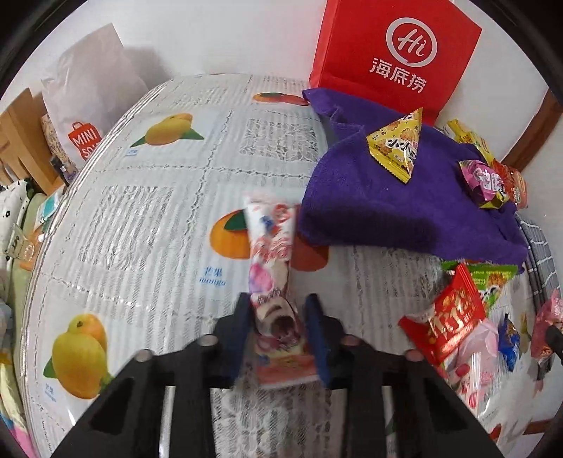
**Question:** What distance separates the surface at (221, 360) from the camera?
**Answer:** Close to 70 mm.

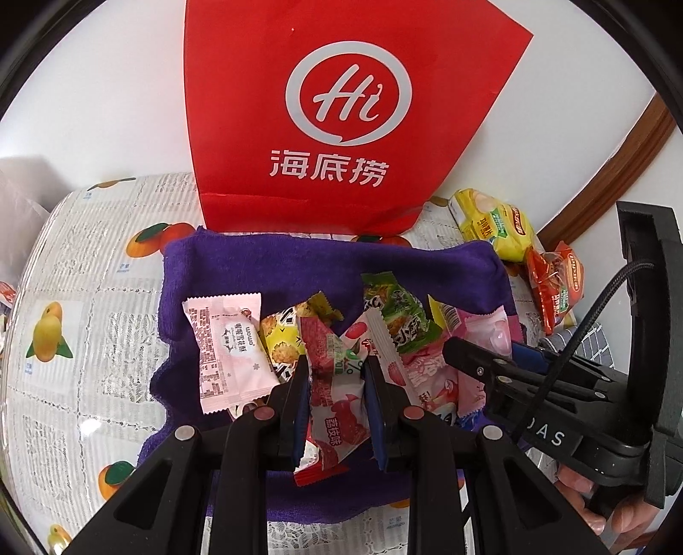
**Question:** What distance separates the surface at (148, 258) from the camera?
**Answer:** Close to 208 mm.

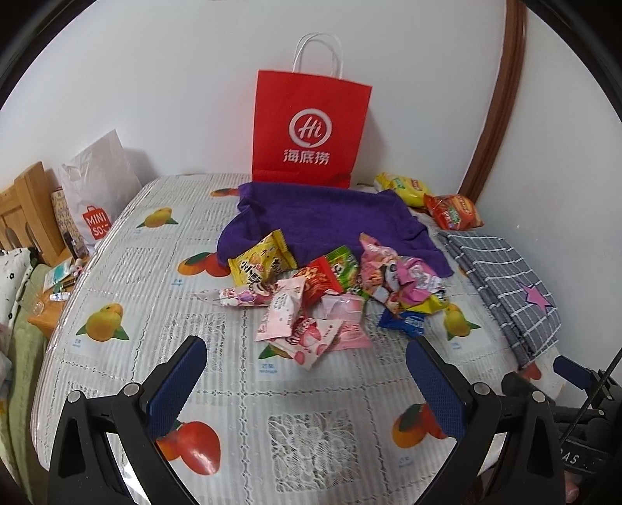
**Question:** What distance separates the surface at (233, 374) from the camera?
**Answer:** Close to 209 mm.

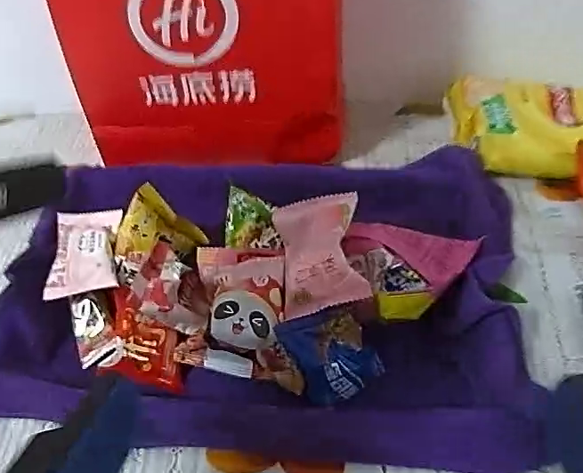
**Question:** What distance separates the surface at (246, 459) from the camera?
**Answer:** Close to 298 mm.

